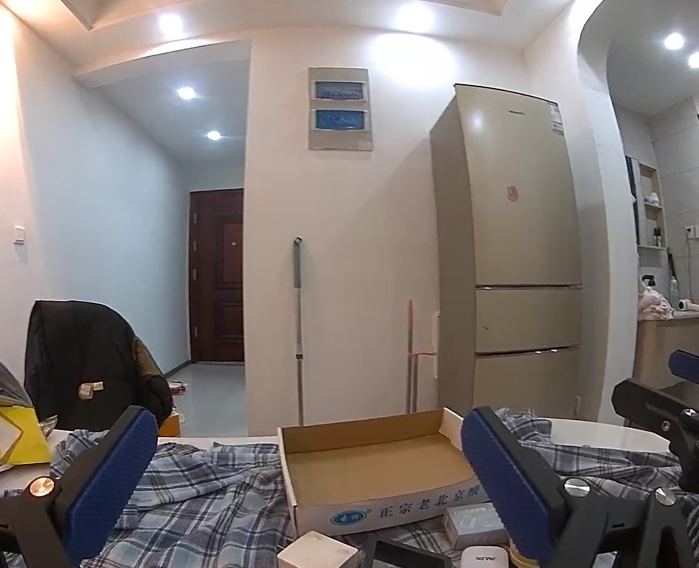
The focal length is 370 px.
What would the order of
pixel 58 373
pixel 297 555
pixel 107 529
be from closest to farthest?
pixel 107 529, pixel 297 555, pixel 58 373

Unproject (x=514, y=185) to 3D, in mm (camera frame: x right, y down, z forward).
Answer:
(658, -390, 1310)

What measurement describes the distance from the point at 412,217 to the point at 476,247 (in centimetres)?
54.8

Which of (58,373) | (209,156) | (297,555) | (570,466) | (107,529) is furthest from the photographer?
(209,156)

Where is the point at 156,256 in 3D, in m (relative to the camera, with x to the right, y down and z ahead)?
(-1.945, -0.305, 3.341)

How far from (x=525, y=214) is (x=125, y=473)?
1489 millimetres

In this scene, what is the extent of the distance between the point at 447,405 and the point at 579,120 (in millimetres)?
1622

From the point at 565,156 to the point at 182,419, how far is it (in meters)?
2.891

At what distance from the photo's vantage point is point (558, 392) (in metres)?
1.321

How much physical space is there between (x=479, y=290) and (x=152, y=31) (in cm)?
224.3

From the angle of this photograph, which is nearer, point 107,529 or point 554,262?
point 107,529

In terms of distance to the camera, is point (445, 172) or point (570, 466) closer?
point (570, 466)

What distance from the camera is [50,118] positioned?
1505 mm

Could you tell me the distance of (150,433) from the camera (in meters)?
0.089

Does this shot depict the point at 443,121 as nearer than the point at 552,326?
No

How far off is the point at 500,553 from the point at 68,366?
4.942 ft

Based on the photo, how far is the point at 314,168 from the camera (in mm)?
1760

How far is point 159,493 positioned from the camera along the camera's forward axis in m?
0.305

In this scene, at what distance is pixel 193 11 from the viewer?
1.474 m

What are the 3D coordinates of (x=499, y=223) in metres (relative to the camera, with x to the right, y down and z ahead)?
(0.576, -0.234, 1.305)

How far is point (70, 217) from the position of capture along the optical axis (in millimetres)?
1860

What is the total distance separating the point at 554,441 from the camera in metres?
0.458

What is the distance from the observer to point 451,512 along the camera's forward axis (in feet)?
0.937
